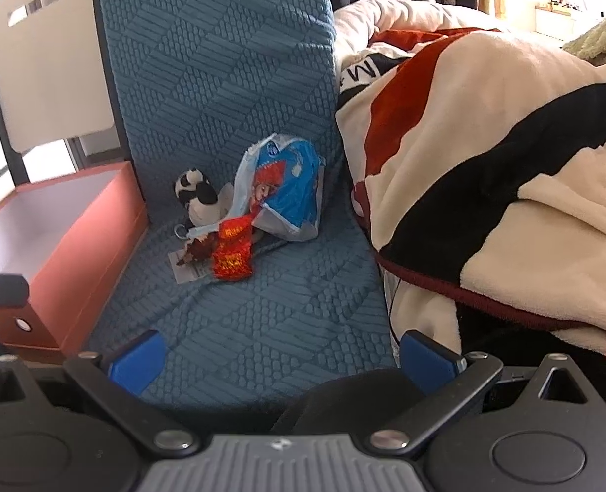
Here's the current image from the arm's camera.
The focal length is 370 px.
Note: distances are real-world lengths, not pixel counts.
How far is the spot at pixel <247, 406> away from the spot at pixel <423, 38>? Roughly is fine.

roughly 69 cm

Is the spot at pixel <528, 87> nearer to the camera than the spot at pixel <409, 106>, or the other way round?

the spot at pixel <528, 87>

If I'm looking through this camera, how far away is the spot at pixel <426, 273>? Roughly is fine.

roughly 24 cm

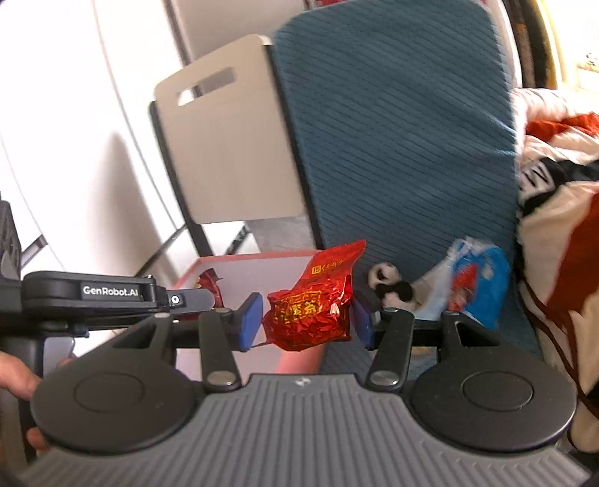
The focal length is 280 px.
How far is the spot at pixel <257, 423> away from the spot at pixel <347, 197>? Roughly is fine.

roughly 42 cm

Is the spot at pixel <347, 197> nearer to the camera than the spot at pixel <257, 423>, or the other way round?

the spot at pixel <257, 423>

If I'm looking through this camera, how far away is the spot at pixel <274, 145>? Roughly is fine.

roughly 46 cm

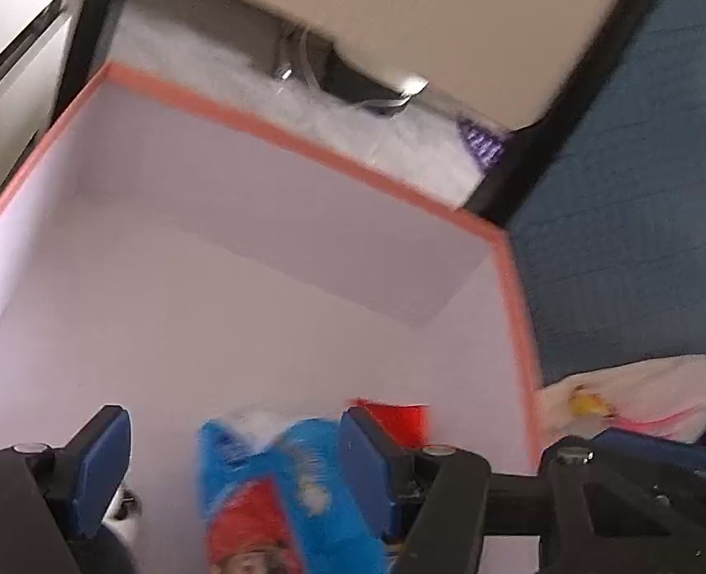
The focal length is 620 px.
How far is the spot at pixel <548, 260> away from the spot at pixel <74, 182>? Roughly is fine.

roughly 35 cm

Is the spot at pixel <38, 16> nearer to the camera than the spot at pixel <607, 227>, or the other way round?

the spot at pixel <607, 227>

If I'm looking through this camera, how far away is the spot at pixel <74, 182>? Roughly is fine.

roughly 40 cm

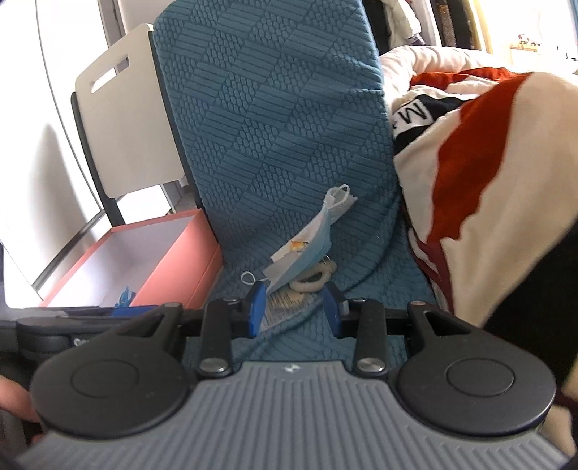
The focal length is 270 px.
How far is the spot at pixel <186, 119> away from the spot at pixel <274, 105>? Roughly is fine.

roughly 16 cm

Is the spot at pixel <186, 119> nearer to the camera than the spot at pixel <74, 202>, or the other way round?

the spot at pixel <186, 119>

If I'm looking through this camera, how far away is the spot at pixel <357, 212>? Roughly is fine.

roughly 44 cm

